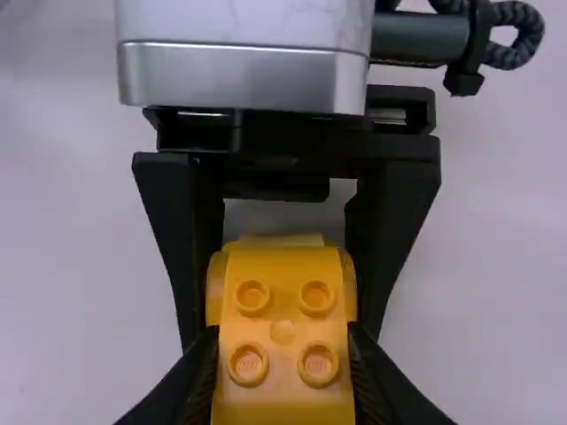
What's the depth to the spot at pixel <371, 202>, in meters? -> 0.121 m
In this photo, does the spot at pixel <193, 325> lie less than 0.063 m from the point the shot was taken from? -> nope
